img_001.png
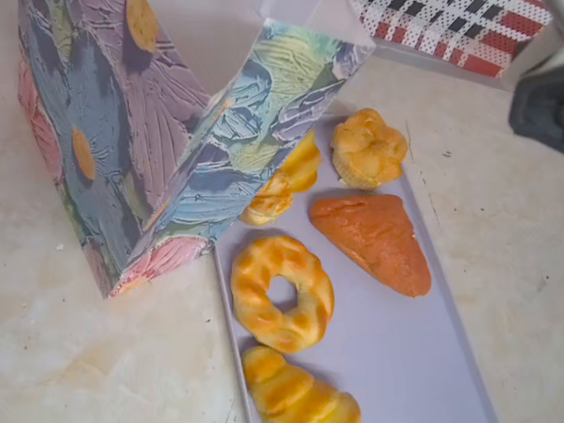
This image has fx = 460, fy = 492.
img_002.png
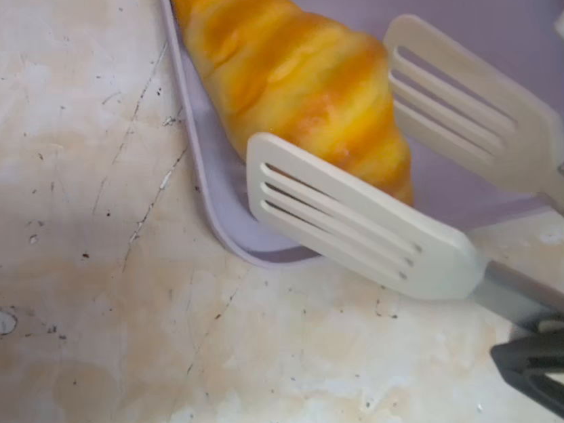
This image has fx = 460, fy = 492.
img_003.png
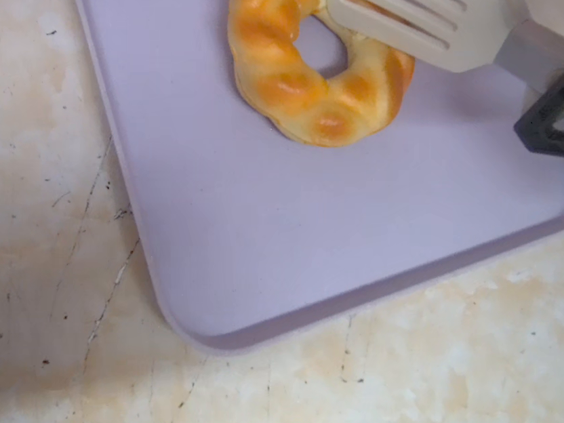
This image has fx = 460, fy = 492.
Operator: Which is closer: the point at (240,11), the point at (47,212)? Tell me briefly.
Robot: The point at (47,212) is in front.
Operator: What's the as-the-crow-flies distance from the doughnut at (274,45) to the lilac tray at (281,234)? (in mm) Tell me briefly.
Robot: I get 88 mm.
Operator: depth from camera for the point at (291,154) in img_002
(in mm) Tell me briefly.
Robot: It's roughly 172 mm from the lens.
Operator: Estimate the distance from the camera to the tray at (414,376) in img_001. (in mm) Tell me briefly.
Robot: That's 492 mm.
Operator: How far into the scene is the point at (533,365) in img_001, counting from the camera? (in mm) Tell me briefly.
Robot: Roughly 579 mm from the viewpoint.
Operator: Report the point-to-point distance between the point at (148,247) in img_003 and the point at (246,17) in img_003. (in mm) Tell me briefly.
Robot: That's roughly 117 mm.
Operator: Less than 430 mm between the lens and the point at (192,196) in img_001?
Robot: Yes.
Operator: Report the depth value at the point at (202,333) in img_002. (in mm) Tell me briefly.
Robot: Roughly 200 mm.
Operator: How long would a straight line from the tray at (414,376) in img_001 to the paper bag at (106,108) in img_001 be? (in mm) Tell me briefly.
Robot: I'd say 396 mm.
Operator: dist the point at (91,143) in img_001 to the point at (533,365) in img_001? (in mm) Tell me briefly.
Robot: approx 541 mm
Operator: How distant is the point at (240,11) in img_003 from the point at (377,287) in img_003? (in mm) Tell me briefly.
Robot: approx 149 mm
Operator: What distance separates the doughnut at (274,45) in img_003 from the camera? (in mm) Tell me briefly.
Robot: It's about 228 mm away.
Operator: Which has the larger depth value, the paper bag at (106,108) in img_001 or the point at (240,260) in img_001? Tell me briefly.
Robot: My answer is the point at (240,260) in img_001.
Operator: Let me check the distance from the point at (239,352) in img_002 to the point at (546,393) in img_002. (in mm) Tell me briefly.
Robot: Straight line: 111 mm.
